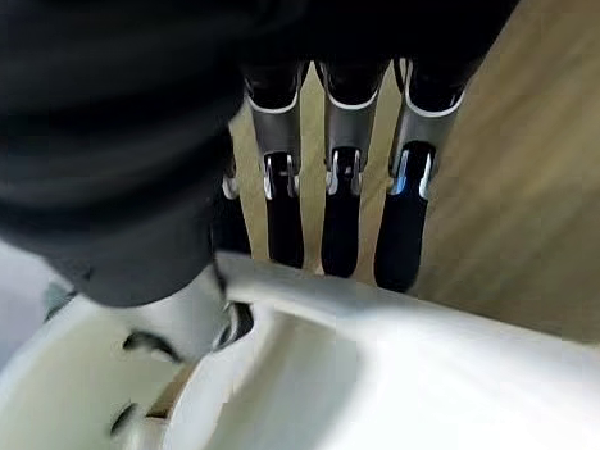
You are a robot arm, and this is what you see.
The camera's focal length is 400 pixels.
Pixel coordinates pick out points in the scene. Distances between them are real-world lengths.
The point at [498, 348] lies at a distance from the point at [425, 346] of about 15 millimetres.
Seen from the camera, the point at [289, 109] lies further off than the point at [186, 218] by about 58 millimetres.
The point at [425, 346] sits 87 millimetres from the camera.
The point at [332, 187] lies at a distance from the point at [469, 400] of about 84 millimetres.
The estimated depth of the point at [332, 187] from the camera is 144 millimetres.
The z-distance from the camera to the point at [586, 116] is 188 millimetres.
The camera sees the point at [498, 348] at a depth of 82 millimetres.
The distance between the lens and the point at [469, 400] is 80 millimetres.
